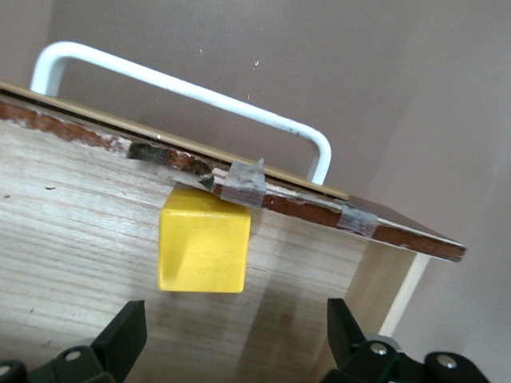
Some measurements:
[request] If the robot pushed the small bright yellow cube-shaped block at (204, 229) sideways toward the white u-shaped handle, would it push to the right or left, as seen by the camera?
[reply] left
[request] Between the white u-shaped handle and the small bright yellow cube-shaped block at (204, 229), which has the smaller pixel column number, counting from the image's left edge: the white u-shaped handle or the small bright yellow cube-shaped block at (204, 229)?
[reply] the white u-shaped handle
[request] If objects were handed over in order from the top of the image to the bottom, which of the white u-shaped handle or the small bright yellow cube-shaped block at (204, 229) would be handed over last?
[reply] the small bright yellow cube-shaped block
